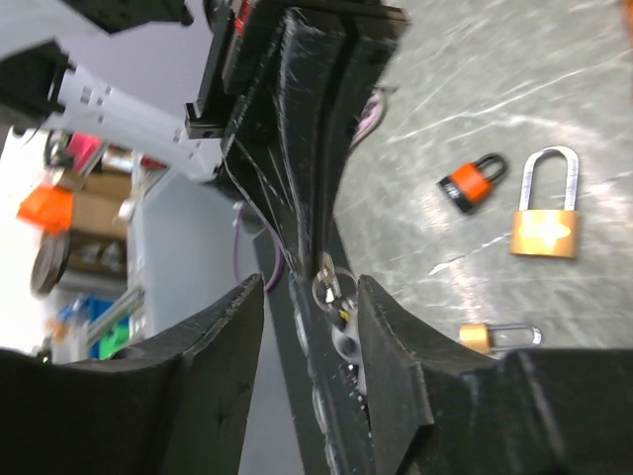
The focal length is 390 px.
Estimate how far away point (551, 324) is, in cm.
36.3
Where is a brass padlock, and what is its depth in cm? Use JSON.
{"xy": [541, 232], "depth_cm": 37.3}
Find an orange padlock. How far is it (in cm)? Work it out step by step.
Position in the image: (467, 185)
Opposite edges: (451, 199), (502, 156)
Apparent size = sqrt((502 - 451)^2 + (199 - 156)^2) = 67 px
Real size ≈ 7.2 cm
Distance from the camera = focal length * real size / apparent size = 390 * 7.2 / 67 = 41.9 cm
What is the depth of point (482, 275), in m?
0.416
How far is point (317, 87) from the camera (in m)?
0.154
